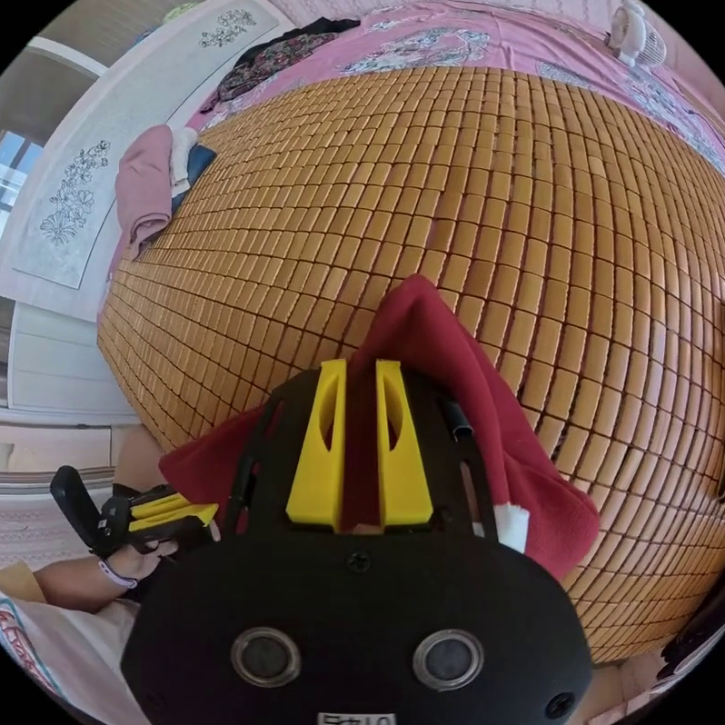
- Can you tell if the point at x=536, y=233 is closer to the camera than the point at x=403, y=175?
- yep
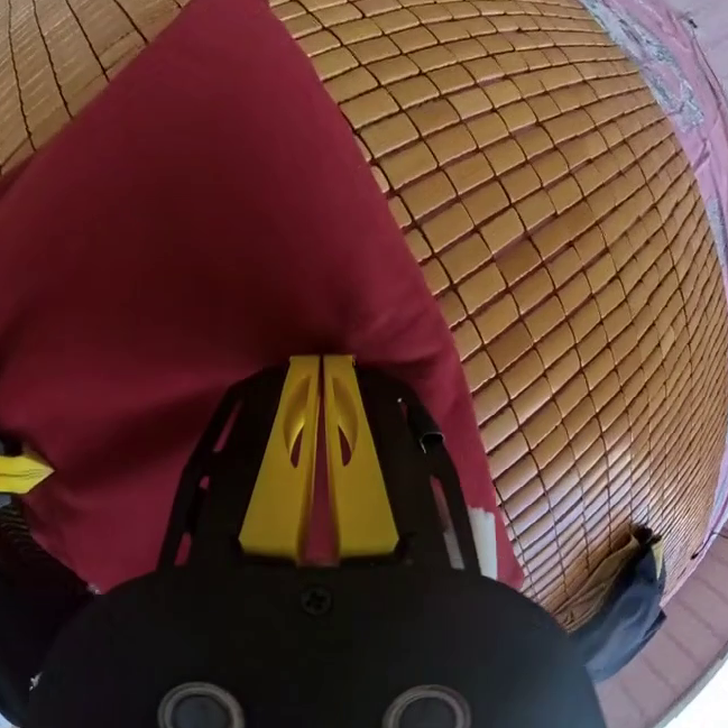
- Can you tell if the point at x=435, y=237 is closer to the camera than the point at x=569, y=470?
- yep
